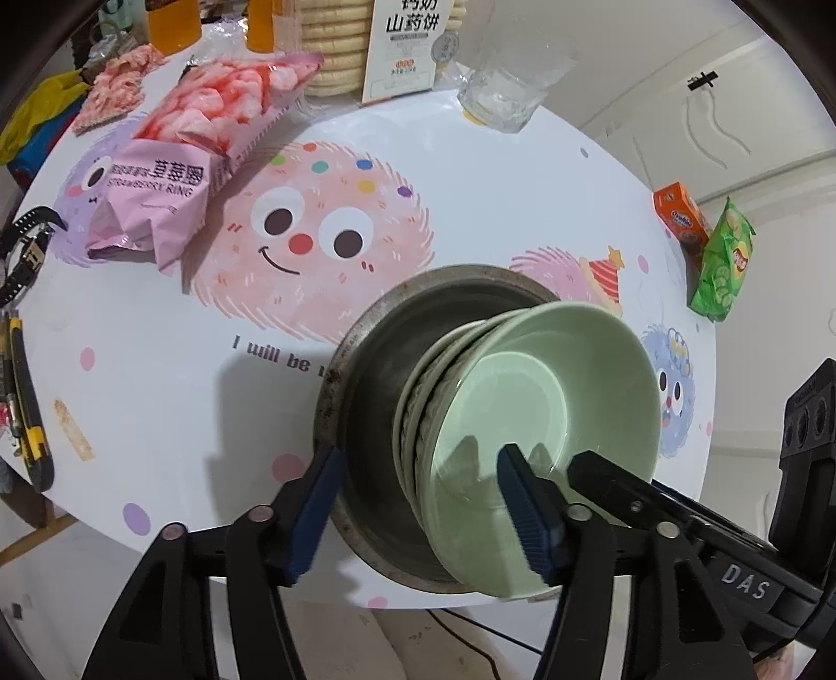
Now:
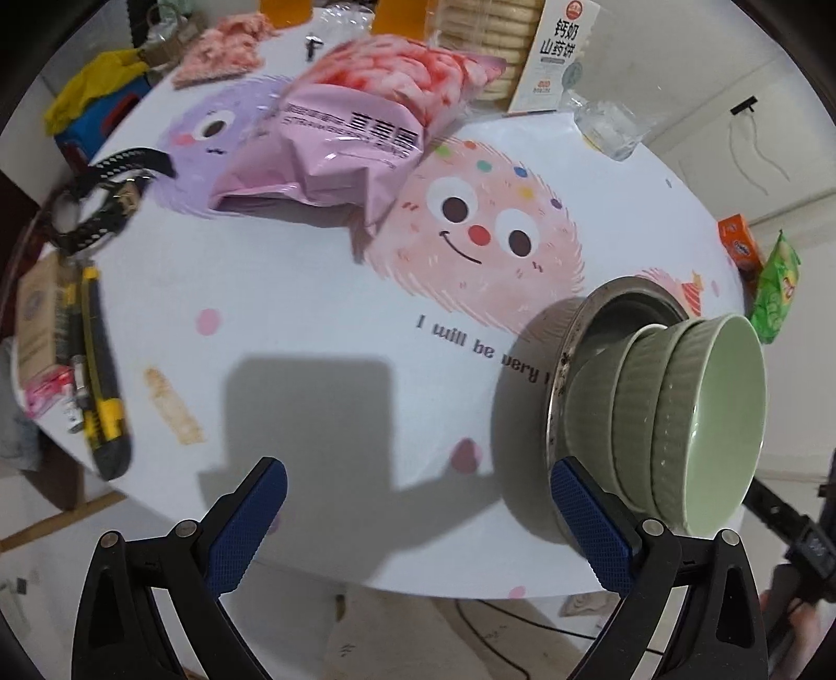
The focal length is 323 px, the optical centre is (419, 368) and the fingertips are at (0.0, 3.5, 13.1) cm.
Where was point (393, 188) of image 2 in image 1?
[185, 226]
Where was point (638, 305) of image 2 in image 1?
[478, 297]
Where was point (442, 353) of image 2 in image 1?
[256, 371]
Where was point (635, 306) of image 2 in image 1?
[475, 299]
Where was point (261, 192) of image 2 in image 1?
[107, 245]
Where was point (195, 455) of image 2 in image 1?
[90, 469]
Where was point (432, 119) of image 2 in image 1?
[229, 143]
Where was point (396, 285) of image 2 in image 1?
[216, 309]
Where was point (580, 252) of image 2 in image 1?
[429, 242]
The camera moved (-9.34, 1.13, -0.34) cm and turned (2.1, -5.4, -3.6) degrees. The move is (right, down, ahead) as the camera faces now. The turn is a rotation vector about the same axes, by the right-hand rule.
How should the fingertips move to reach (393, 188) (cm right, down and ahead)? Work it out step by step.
Match in image 1: (185, 226)
Lens distortion: too large to triangulate
Depth ≈ 13.8 cm
Right of the camera ≈ -1.3 cm
Down from the camera ≈ -8.7 cm
From the fingertips = (right, down, depth) - fingertips = (-1.3, -8.7, 13.8) - (0.0, 3.5, 13.1) = (-1.3, -12.2, 0.7) cm
Between the fingers? no
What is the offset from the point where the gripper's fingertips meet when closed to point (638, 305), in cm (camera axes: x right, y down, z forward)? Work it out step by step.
Match in image 1: (478, 297)
Lens distortion: too large to triangulate
Depth ≈ 17.4 cm
Right of the camera ≈ 14.4 cm
Down from the camera ≈ -4.1 cm
From the fingertips = (right, down, depth) - fingertips = (14.4, -4.1, 17.4) - (0.0, 3.5, 13.1) = (14.4, -7.6, 4.3) cm
Between the fingers? no
